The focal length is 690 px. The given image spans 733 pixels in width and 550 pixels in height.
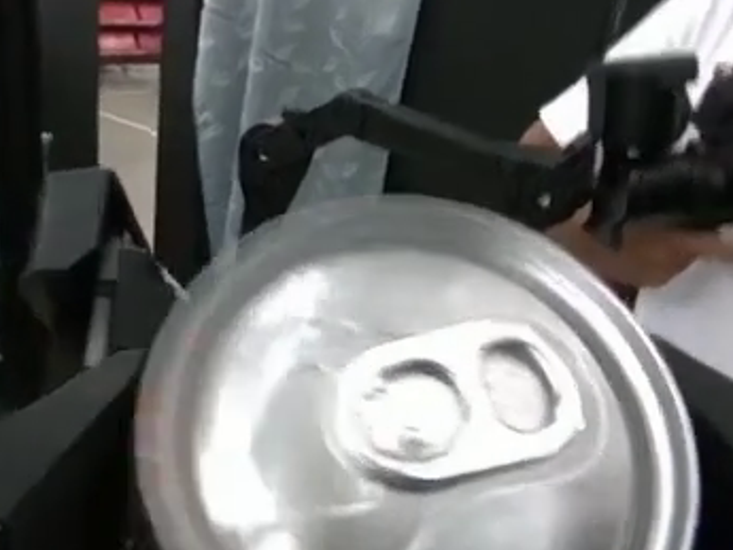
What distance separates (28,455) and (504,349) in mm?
51

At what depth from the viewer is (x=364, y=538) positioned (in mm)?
69

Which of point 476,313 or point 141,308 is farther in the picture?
point 141,308

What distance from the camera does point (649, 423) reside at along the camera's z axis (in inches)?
3.01

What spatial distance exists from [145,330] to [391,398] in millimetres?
100

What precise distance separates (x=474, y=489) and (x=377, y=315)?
2.1 centimetres

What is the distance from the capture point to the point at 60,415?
7.0cm

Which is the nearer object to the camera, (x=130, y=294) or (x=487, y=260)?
(x=487, y=260)

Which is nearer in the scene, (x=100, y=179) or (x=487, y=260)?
(x=487, y=260)

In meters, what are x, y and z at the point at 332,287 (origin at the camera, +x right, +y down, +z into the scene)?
(-0.004, 0.001, 0.081)

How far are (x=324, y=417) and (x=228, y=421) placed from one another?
10 mm

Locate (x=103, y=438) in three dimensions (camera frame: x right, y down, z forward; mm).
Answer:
(-29, 18, 73)

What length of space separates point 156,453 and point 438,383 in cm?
3.1

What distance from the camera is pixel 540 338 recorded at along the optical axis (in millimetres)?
81

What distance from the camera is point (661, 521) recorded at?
0.237 ft

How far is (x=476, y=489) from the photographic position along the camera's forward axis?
0.238 ft

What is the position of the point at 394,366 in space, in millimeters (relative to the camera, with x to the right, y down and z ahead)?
(3, 10, 76)

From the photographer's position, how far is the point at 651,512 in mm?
73

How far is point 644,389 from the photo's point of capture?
0.08m

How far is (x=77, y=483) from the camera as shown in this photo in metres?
0.07
